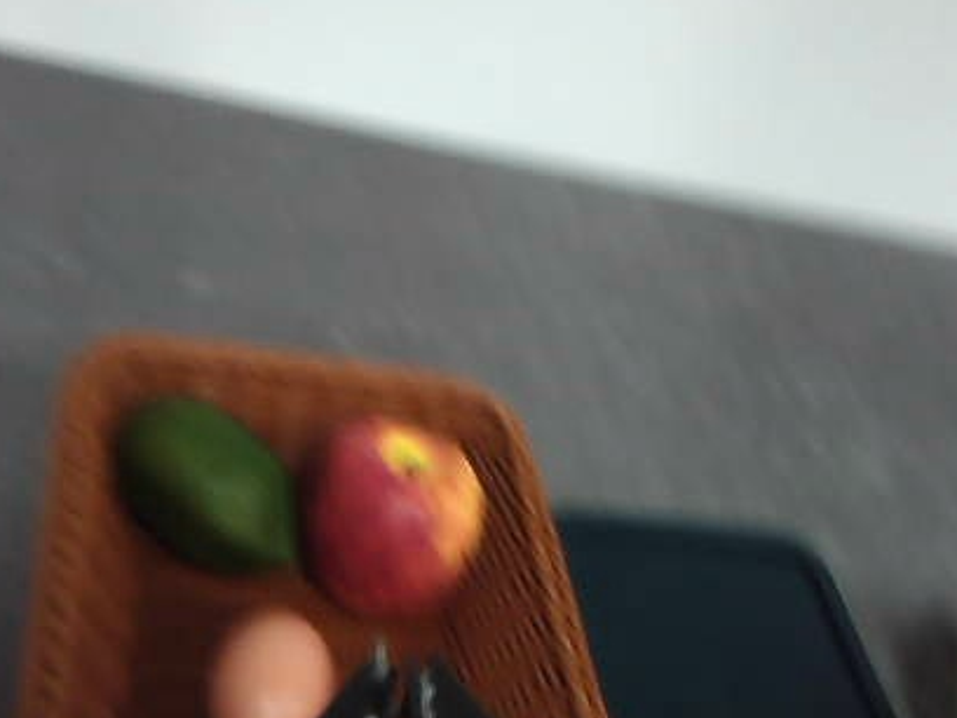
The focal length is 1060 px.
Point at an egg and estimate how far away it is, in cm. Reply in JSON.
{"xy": [270, 672], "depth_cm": 37.1}
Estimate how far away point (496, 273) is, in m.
0.671
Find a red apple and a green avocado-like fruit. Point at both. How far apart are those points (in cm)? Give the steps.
Red apple: pixel (395, 503), depth ≈ 40.2 cm
Green avocado-like fruit: pixel (207, 486), depth ≈ 40.4 cm
Gap across the image ≈ 7.2 cm
Depth gap = 40.4 - 40.2 = 0.2 cm
Distance = √(gap across the image² + depth gap²) = √(7.2² + 0.2²) = 7.2 cm
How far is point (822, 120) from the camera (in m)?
0.797
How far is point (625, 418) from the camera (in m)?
0.610
